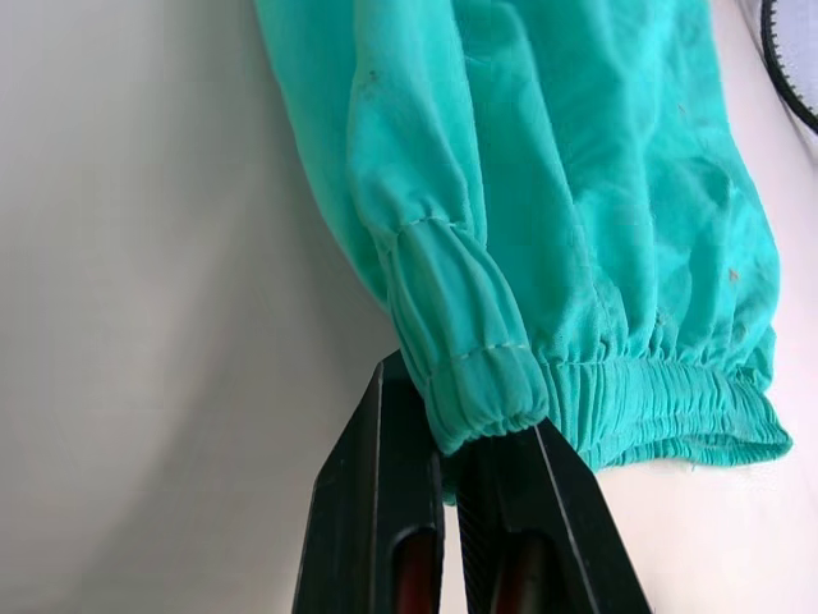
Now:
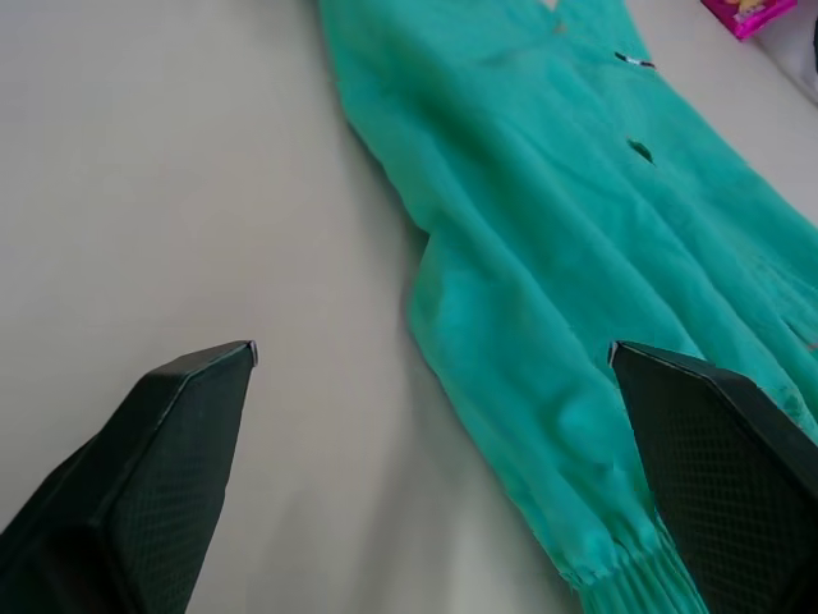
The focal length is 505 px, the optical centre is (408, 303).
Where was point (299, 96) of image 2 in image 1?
out of view
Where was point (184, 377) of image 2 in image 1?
on the gripper
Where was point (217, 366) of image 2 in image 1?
on the gripper
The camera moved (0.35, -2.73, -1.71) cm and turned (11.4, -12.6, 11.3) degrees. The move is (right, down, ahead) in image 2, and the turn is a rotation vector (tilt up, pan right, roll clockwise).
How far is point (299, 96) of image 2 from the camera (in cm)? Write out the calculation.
Same point in image 1: out of view, so can't triangulate
Depth ≈ 21.2 cm
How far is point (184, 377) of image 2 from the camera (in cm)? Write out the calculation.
Same point in image 1: it moves with the camera, so can't triangulate
Depth ≈ 7.3 cm
